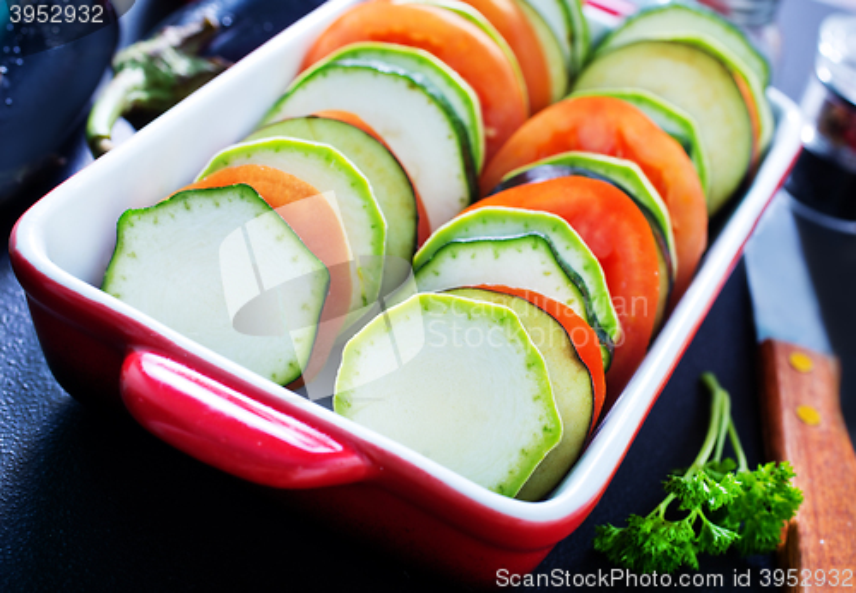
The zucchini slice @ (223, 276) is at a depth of 0.29 m.
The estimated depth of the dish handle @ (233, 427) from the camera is 0.25 m.
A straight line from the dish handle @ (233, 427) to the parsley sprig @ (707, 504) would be 0.14 m long.
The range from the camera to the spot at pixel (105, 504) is 0.29 m.
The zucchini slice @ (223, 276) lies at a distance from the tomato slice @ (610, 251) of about 0.11 m.
